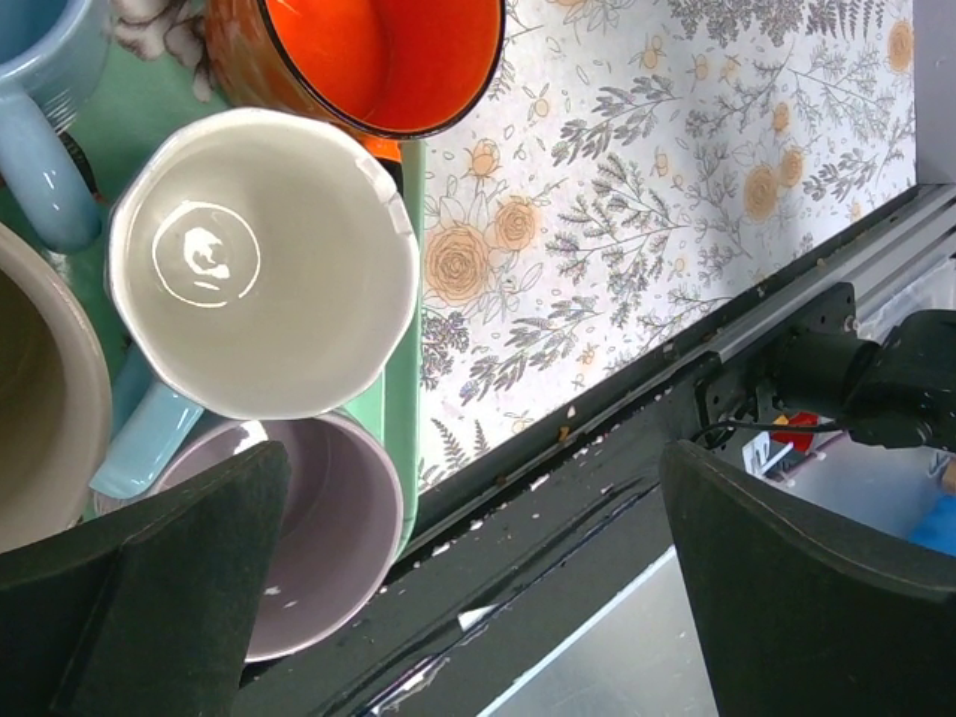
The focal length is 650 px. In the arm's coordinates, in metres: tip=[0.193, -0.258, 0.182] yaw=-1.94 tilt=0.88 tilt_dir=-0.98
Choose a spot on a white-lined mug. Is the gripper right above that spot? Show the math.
White-lined mug: pixel (262, 283)
Going straight down, the gripper lands at: (265, 346)
Gap right in the image ≈ -0.008 m
Gap up in the image ≈ 0.031 m
Image right, in the arm's axes = (cos(yaw), sin(yaw)) = (cos(-1.94), sin(-1.94)) = (-0.361, -0.933)
Image up, in the arm's axes = (-sin(yaw), cos(yaw)) = (0.933, -0.361)
Move = gap right × image right + gap up × image up = -0.008 × (-0.361, -0.933) + 0.031 × (0.933, -0.361) = (0.032, -0.004) m
Target = tip + move = (0.193, -0.258) + (0.032, -0.004) = (0.225, -0.262) m
Distance to move = √(0.032² + (-0.004)²) = 0.032 m
Lined up (within 0.02 m)? 0.032 ≥ 0.02, so no
